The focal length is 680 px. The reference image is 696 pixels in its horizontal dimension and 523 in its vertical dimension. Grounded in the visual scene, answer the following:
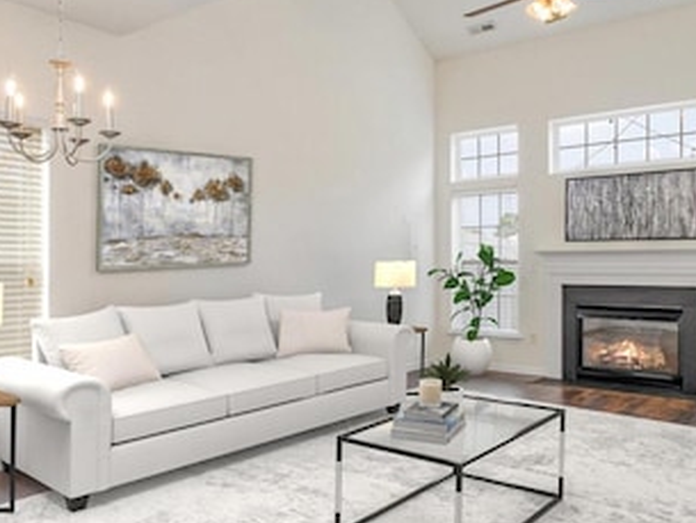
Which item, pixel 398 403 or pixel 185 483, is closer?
pixel 185 483

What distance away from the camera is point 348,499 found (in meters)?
3.56

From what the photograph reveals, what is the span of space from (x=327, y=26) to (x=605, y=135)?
3036mm

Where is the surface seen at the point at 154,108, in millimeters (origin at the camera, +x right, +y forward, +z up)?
(-1455, 4887, 1137)

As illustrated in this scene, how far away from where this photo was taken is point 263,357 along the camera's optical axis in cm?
508

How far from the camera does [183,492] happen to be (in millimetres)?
3538

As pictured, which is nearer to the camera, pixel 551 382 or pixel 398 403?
pixel 398 403

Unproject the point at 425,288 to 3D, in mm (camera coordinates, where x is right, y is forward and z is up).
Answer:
(828, 7935, -316)

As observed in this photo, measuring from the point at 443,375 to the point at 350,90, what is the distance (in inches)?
140

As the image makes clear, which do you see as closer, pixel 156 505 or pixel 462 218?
pixel 156 505

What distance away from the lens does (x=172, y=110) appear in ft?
16.5

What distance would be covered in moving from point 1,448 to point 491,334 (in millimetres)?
5484

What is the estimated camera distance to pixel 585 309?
24.0ft

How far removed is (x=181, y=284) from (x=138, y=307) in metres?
0.52

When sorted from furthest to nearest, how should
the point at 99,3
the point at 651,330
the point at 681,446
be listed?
the point at 651,330 > the point at 681,446 > the point at 99,3

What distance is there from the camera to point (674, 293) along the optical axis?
690 cm

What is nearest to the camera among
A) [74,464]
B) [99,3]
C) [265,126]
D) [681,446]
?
[74,464]

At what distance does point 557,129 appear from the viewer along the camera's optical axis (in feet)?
25.0

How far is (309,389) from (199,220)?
5.29 ft

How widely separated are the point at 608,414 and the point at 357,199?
294 centimetres

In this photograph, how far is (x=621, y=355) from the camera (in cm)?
718

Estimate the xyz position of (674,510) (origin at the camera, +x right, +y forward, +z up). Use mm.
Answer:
(1588, 3658, -1243)

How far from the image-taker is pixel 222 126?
5.48m
